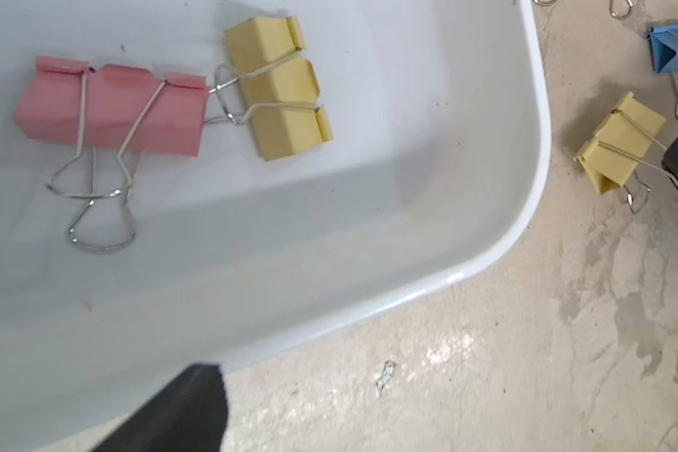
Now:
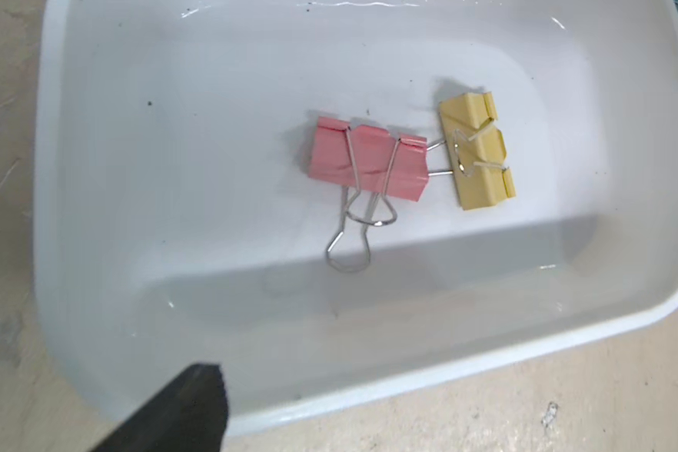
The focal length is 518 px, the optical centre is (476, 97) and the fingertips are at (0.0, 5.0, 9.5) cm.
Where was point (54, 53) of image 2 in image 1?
out of view
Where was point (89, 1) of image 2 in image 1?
out of view
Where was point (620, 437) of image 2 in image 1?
[468, 383]
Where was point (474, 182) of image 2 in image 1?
[273, 127]
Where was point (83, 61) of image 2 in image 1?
out of view
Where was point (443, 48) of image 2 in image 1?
out of view
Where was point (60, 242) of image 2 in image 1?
out of view
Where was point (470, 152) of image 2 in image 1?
[260, 91]
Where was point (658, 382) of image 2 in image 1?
[510, 320]
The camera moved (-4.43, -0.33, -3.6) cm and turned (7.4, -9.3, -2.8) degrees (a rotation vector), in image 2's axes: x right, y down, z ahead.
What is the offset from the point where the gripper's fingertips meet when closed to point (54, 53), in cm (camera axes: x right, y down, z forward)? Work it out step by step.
In image 1: out of view, so can't triangulate
Depth by eye: about 14.7 cm
Right of the camera = (x - centre x) * depth / focal length = (54 - 476) * 14.7 / 518 = -12.0 cm
Down from the camera = (y - centre y) * depth / focal length = (53 - 97) * 14.7 / 518 = -1.2 cm
Offset = (right, down, depth) - fingertips = (-12.0, -1.2, 14.7) - (0.0, 5.0, 9.5) = (-12.0, -6.2, 5.2) cm
Would the fingertips close on that exact spot? no
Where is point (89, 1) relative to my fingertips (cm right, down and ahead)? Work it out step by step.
In image 1: out of view, so can't triangulate
Depth by eye: about 16.1 cm
Right of the camera: about -12.0 cm
Down from the camera: about -2.8 cm
Offset = (right, down, depth) - fingertips = (-12.0, -2.8, 16.1) - (0.0, 5.0, 9.5) = (-12.0, -7.8, 6.6) cm
Would the fingertips close on that exact spot? no
